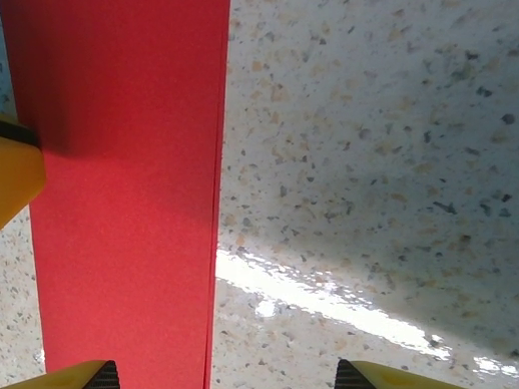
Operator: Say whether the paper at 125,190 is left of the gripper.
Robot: Yep.
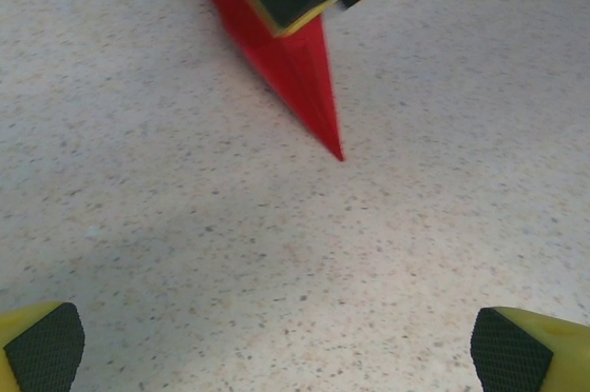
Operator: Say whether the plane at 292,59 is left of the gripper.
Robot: Nope.
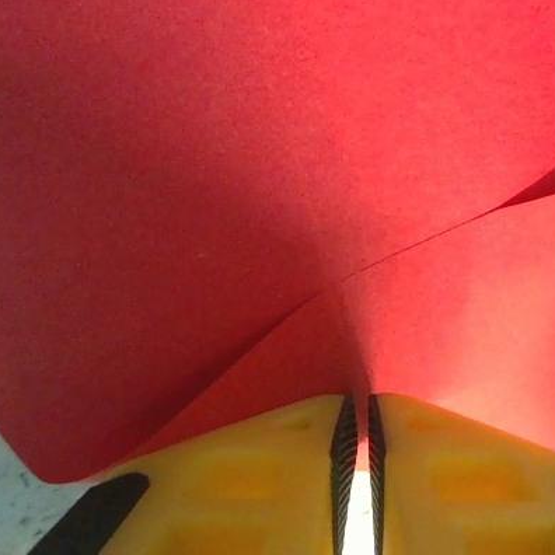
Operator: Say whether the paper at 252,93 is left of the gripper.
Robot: Yep.
